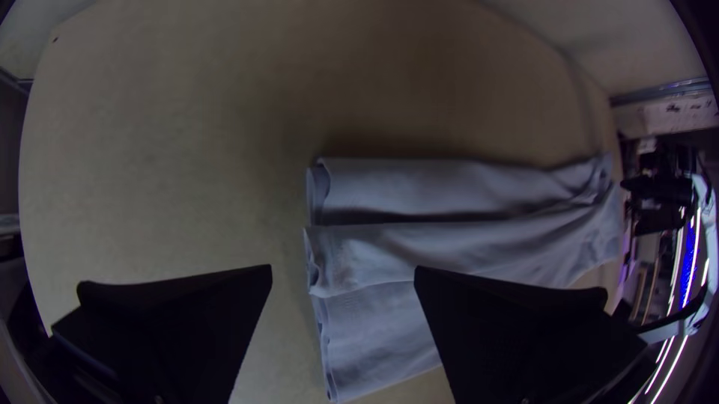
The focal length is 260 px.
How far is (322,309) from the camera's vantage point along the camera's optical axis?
0.162 meters

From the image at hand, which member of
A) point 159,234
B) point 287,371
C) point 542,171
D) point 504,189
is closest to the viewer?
point 159,234

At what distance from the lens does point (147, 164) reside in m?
0.140

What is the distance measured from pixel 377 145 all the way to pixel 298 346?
6.27 inches

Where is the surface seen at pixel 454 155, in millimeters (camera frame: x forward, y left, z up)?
(209, -97, 44)

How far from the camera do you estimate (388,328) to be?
178 millimetres

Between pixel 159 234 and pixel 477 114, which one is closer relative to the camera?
pixel 159 234

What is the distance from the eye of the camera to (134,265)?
13.4cm

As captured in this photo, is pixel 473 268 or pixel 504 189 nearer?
pixel 473 268

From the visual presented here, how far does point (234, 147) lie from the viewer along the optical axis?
0.519 ft

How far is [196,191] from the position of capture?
0.493ft

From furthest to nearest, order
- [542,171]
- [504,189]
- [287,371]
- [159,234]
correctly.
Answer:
[542,171], [504,189], [287,371], [159,234]

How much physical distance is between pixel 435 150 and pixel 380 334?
154 millimetres

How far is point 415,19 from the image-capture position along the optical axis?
0.209 meters

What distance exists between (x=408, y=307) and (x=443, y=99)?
0.590 feet

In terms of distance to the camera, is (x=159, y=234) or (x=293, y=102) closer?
(x=159, y=234)

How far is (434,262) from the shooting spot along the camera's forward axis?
0.165m

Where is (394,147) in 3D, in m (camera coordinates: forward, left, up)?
(0.191, -0.039, 0.044)

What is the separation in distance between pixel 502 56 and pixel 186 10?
358 mm

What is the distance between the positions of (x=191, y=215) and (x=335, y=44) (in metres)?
0.169

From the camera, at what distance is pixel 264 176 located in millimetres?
164

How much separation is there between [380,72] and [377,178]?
0.097m

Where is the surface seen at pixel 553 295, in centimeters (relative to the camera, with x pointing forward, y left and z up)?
(4.7, -5.4, -2.3)
